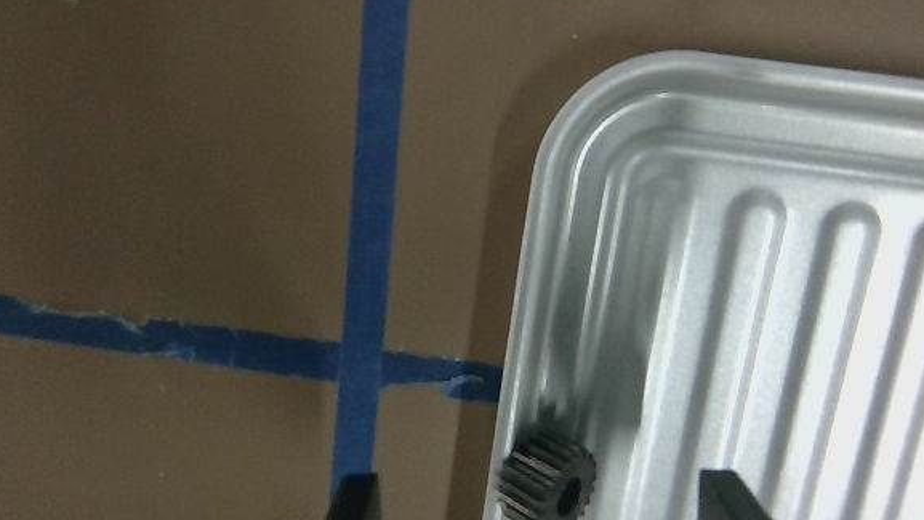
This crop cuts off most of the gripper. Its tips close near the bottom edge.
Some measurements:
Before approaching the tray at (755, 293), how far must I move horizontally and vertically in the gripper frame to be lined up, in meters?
right by 0.049 meters; up by 0.044 meters
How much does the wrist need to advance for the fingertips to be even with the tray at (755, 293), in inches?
0.4 inches
